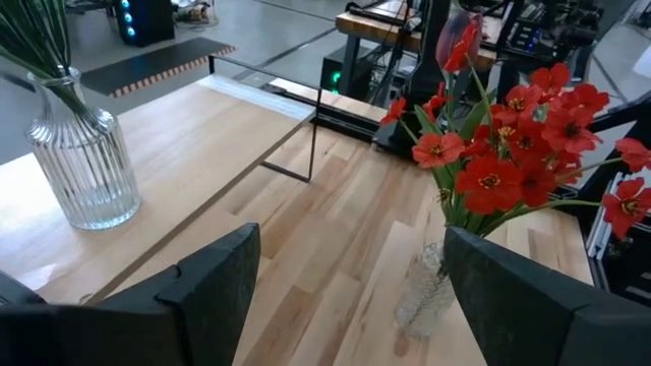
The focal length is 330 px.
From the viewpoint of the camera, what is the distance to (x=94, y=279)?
24.6 cm

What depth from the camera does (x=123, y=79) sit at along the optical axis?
2590 mm

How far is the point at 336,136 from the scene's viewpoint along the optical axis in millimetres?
748

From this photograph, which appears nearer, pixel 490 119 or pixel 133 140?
pixel 490 119

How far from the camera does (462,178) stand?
8.26 inches

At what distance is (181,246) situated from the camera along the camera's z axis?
46.1cm

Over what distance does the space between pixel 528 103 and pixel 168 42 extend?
12.484 feet

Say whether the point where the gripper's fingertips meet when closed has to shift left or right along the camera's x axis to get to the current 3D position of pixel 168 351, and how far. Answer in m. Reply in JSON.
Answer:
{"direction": "left", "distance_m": 0.037}

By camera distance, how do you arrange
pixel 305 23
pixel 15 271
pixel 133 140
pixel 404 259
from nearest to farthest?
pixel 15 271 → pixel 133 140 → pixel 404 259 → pixel 305 23

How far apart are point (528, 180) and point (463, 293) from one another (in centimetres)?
19.4

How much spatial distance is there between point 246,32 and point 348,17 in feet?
8.271

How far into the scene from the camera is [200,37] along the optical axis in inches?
138.88

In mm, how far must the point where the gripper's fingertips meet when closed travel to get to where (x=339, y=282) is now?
359

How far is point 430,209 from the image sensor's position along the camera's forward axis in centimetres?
59.3

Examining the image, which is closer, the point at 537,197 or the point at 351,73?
the point at 537,197

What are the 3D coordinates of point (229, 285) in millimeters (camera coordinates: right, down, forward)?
(-24, 24, 80)

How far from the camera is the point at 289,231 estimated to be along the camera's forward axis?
0.509 meters

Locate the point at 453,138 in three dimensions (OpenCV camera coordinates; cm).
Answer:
(9.2, -3.4, 24.1)

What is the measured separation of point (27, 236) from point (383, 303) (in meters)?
0.378

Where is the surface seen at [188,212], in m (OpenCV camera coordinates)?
(-0.131, 0.026, 0.311)

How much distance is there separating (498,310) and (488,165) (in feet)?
0.478

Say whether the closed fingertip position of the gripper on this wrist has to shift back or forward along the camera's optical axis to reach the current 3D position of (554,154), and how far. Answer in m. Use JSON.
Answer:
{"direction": "forward", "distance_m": 0.123}

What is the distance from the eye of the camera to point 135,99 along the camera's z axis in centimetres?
239.1

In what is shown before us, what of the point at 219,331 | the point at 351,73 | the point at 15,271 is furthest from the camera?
the point at 351,73

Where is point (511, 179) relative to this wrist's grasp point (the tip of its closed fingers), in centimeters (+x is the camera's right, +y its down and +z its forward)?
(10.2, -2.3, 9.0)

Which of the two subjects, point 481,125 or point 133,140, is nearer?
point 481,125

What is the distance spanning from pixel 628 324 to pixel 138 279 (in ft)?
1.554
